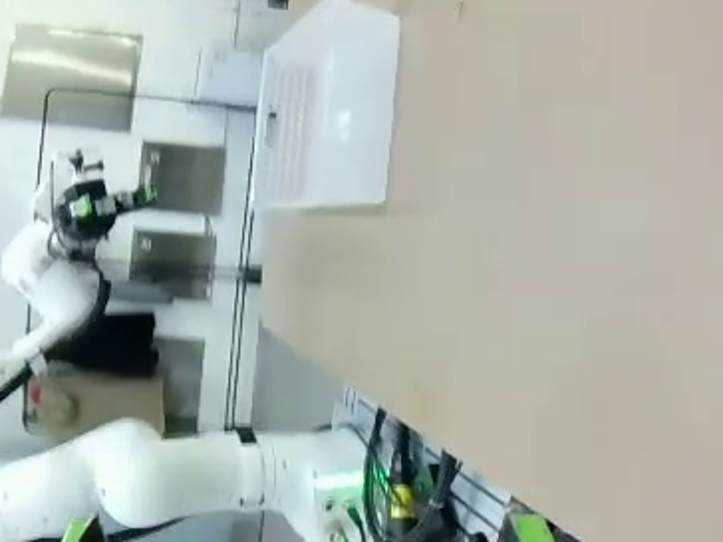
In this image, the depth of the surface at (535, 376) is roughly 18.1 inches.
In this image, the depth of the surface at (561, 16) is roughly 17.9 inches.
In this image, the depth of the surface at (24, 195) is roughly 150.9 inches.
